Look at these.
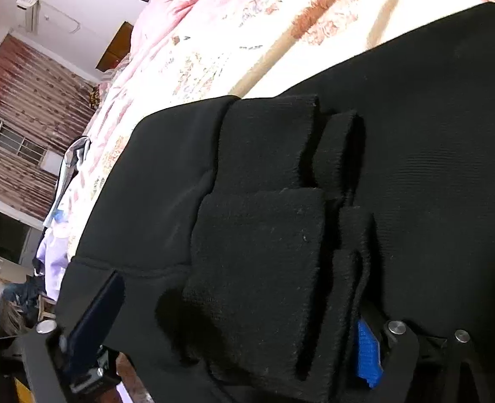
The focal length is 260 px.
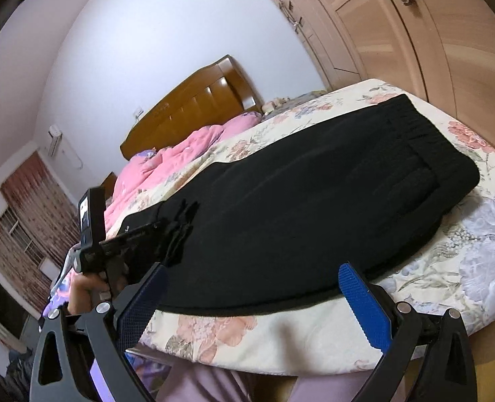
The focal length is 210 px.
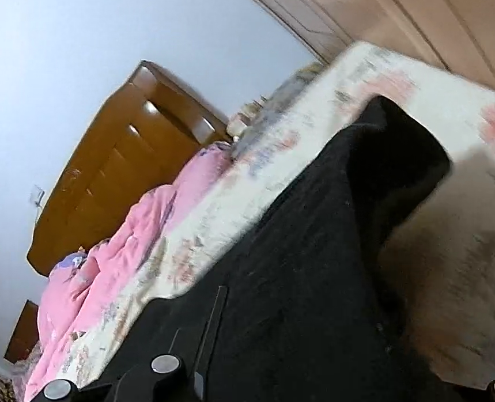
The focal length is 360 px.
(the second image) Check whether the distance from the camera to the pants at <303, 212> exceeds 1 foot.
no

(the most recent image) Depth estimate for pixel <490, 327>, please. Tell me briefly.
Somewhere near 0.4 feet.

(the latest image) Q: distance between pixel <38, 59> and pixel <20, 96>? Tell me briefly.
My estimate is 0.9 feet.

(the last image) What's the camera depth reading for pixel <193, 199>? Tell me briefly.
The depth is 4.5 feet.

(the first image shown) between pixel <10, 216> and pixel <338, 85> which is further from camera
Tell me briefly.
Pixel <10, 216> is the more distant one.

